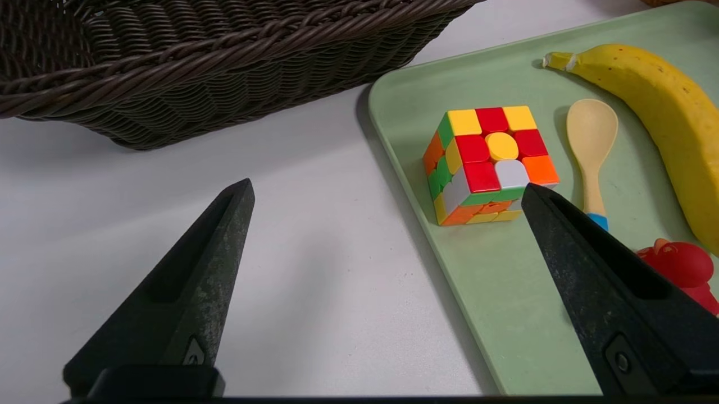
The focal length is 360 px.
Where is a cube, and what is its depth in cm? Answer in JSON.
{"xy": [485, 157], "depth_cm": 20.5}
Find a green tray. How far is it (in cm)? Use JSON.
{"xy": [492, 77], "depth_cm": 30.5}
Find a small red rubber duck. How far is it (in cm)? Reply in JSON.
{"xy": [677, 260], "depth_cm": 21.1}
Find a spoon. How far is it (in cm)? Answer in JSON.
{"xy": [592, 122], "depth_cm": 28.4}
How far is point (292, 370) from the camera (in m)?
0.205
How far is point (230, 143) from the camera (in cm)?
26.0
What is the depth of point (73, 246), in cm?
22.1
